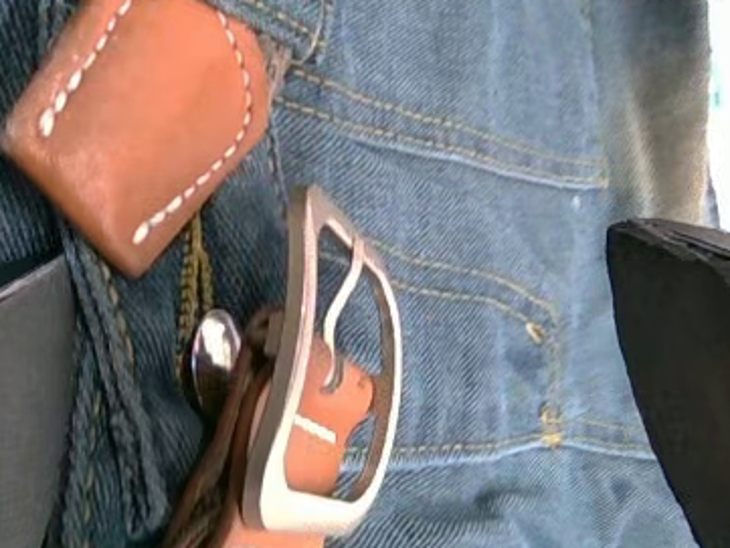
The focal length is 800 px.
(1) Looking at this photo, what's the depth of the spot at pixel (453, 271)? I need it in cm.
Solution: Roughly 17.8cm.
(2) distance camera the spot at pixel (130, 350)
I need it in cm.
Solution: Looks like 10.0cm.
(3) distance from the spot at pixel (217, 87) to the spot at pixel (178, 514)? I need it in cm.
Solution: 5.4cm or so.
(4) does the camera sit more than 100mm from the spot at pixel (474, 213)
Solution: yes
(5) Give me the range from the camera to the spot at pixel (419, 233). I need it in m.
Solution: Its depth is about 0.169m.
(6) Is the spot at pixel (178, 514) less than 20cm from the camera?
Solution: yes
